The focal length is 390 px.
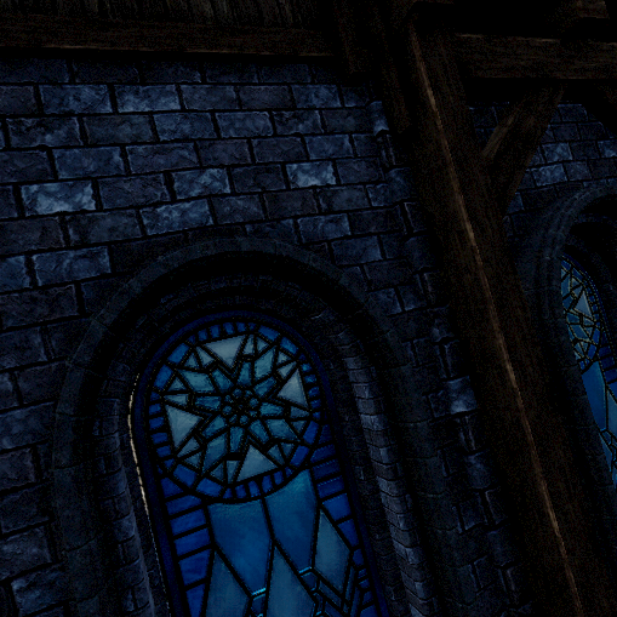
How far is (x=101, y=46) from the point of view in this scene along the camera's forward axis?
83.5 inches

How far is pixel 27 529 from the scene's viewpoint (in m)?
1.66

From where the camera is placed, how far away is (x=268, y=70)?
2547 mm

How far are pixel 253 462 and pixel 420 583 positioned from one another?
3.91 ft

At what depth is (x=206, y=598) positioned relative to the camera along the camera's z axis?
2201mm

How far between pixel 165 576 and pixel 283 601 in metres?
0.75

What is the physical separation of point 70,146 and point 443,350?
2.46 m

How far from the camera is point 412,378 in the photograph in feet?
7.16

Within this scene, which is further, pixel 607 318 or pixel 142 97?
pixel 607 318

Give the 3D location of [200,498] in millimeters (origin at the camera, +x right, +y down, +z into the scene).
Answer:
(-659, 1161, 2292)

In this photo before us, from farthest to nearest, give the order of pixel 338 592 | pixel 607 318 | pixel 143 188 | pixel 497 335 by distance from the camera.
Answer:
pixel 607 318
pixel 338 592
pixel 497 335
pixel 143 188

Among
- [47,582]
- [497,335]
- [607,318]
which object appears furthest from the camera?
[607,318]

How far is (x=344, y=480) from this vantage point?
104 inches

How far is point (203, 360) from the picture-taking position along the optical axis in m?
2.45

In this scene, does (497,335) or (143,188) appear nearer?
(143,188)

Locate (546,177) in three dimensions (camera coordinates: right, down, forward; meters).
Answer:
(1.94, -1.06, 3.30)

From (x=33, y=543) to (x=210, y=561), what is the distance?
0.99 metres

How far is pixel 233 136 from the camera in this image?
237 centimetres

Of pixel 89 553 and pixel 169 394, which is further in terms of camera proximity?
pixel 169 394

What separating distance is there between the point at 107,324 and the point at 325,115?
1.93m

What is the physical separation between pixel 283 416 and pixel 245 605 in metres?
1.14

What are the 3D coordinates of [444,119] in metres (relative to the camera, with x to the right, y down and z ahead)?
(0.81, -1.13, 2.41)

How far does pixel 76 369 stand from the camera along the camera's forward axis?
1.61 metres
